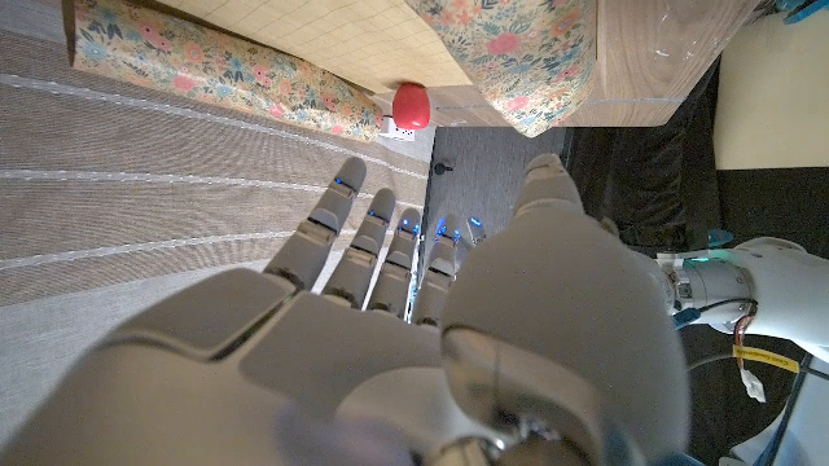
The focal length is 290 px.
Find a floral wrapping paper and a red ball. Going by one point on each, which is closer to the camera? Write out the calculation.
Floral wrapping paper: at (143, 47), depth ~ 36.4 cm
Red ball: at (409, 104), depth ~ 53.0 cm
Comparison: 36.4 < 53.0
Closer: floral wrapping paper
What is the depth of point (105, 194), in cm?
44.8
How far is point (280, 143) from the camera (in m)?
0.66
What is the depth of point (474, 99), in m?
0.58
